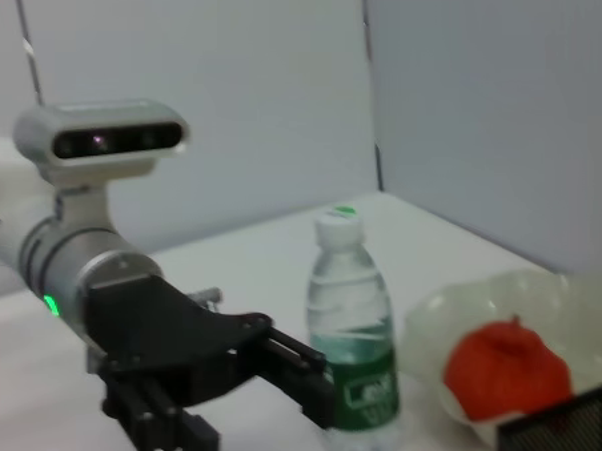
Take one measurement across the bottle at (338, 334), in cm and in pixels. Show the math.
True size ≈ 5.6 cm
Edge pixels: (309, 337), (391, 329)
Size in pixels = √((391 - 309)² + (337 - 329)²) = 82 px
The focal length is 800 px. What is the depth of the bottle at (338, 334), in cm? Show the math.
Distance = focal length × true size / size in pixels = 800 × 5.6 / 82 = 54.6 cm
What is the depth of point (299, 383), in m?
0.388
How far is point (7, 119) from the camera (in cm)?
88.5
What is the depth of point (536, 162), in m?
0.799
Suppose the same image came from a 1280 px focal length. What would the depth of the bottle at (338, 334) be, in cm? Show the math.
Distance = focal length × true size / size in pixels = 1280 × 5.6 / 82 = 87.4 cm
